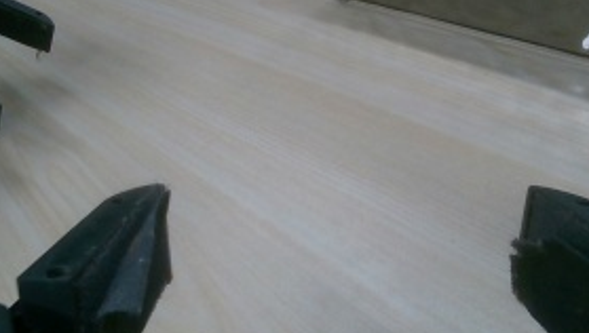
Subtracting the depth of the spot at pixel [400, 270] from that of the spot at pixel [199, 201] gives 4.6 centimetres.
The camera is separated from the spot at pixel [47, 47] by 29.8 centimetres.
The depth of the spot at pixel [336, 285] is 16.7 centimetres.
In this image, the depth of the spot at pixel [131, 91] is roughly 28.8 centimetres.
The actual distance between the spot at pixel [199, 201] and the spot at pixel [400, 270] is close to 9.6 centimetres.
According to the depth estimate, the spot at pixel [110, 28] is 35.3 centimetres from the camera.
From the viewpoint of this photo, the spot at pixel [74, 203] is 23.0 centimetres away.
